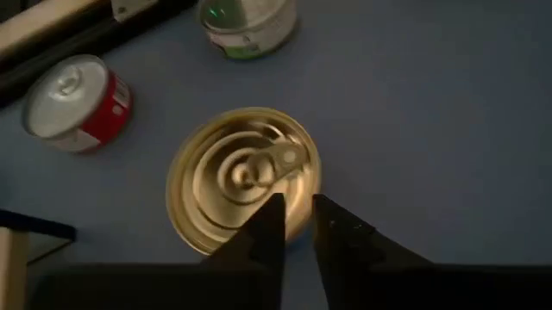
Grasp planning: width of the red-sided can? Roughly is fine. 0.08 m
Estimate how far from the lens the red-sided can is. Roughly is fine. 0.23 m
